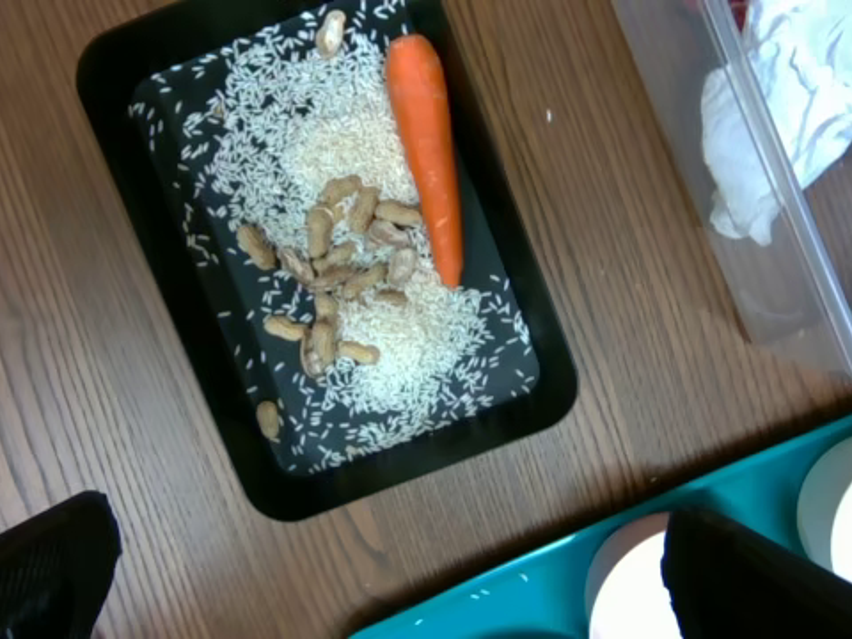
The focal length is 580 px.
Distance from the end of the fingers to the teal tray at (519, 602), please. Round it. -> 30cm
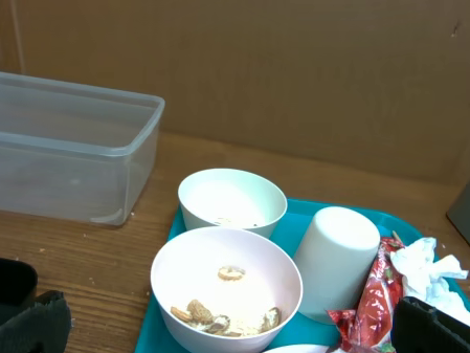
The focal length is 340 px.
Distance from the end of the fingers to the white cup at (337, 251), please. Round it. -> 20cm
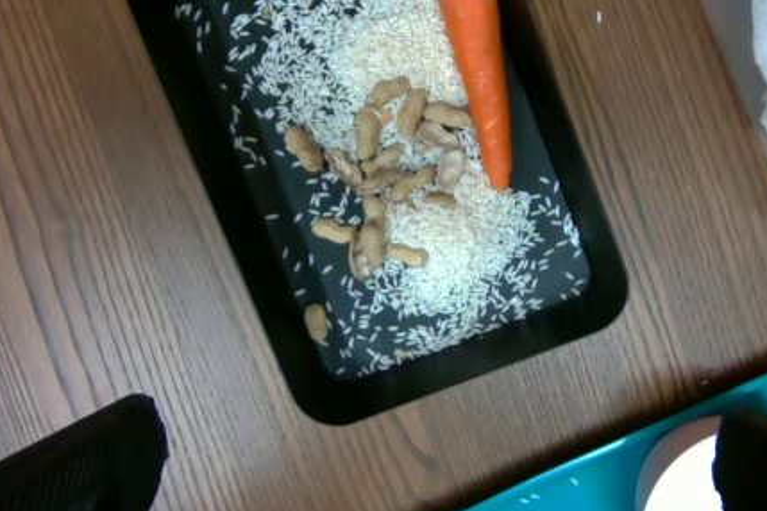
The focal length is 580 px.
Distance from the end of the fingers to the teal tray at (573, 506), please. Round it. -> 30cm
